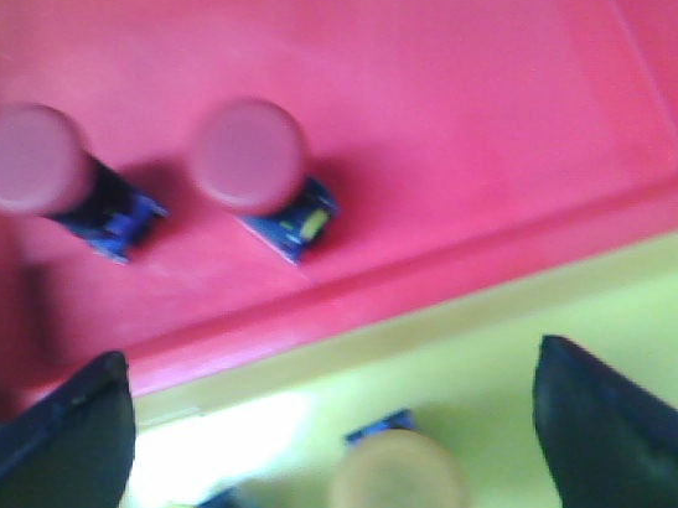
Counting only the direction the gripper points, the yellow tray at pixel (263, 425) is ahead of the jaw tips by 10 centimetres.
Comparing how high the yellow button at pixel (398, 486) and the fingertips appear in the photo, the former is lower.
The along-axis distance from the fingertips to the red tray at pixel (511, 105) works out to 17 centimetres.
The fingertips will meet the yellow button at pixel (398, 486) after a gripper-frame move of 2 centimetres to the right, 5 centimetres down and 3 centimetres forward.
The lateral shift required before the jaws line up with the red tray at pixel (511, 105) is 8 centimetres to the right.
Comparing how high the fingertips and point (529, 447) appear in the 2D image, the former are higher.
